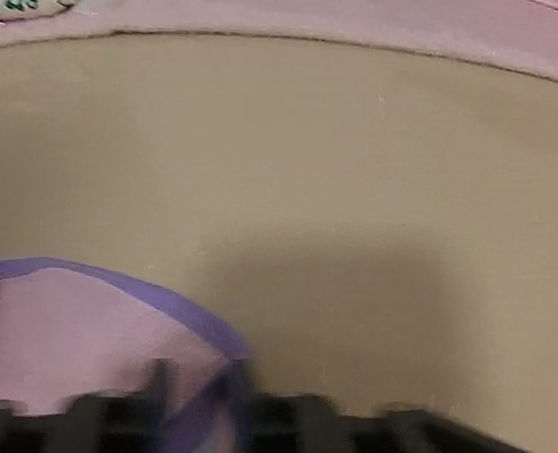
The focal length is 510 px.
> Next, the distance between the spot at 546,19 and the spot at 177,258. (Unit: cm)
37 centimeters
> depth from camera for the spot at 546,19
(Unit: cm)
37 centimeters
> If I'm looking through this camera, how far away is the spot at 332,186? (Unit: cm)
25 centimeters
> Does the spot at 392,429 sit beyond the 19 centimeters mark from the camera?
no
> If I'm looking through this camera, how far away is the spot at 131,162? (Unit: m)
0.27 meters
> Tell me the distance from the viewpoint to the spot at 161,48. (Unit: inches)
15 inches
